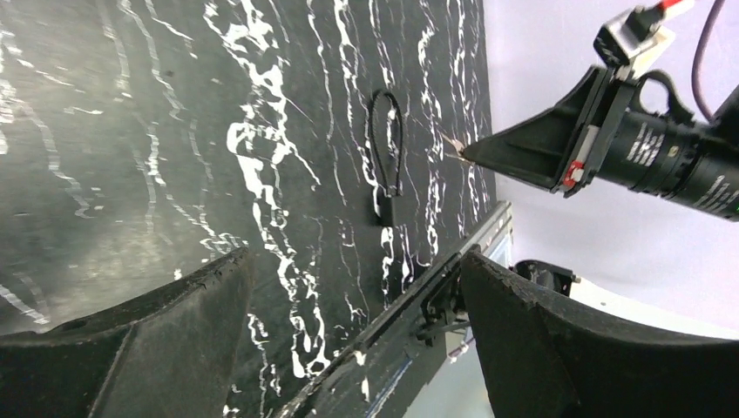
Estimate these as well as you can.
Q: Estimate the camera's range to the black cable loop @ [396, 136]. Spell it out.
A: four hundred eleven millimetres
